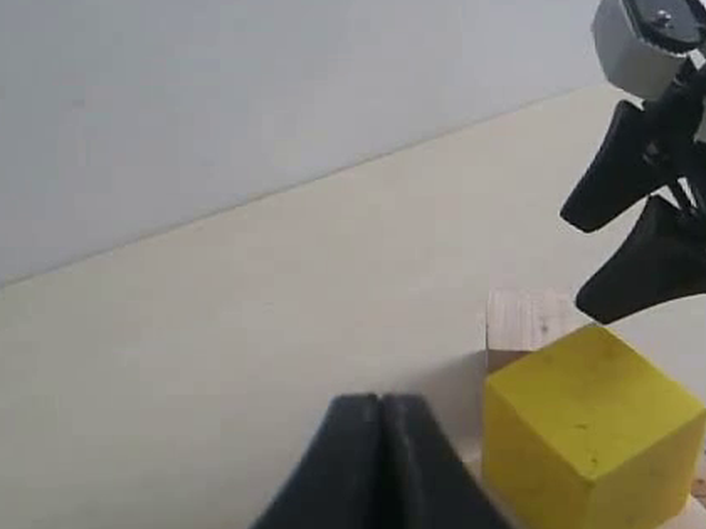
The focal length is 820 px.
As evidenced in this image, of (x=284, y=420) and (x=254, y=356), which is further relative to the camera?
(x=254, y=356)

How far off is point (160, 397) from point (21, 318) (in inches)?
5.57

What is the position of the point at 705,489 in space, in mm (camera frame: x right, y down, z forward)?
(170, 108, 401)

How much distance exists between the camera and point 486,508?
3.39 inches

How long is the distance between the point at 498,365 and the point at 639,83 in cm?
21.0

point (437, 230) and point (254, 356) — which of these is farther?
point (437, 230)

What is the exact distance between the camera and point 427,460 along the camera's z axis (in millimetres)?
95

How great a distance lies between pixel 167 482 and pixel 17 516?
0.081 meters

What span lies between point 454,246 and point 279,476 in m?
0.228

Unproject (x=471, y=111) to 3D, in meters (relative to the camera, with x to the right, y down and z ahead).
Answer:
(0.108, -0.139, 0.744)

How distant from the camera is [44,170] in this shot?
0.591 m

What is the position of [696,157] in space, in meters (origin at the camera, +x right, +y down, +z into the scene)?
(0.132, -0.041, 0.315)

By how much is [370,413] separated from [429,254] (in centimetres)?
50.7

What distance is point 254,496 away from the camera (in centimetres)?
46.3

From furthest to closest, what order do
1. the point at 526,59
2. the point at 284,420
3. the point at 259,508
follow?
1. the point at 526,59
2. the point at 284,420
3. the point at 259,508

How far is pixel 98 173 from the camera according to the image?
0.610 metres

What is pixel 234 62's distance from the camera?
0.610 meters

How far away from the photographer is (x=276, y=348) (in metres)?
0.550

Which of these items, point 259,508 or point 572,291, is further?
point 572,291

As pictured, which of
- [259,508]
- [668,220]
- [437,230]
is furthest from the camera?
[437,230]

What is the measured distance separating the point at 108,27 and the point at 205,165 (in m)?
0.131

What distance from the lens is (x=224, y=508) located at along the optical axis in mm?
459

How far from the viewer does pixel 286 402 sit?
51.2cm
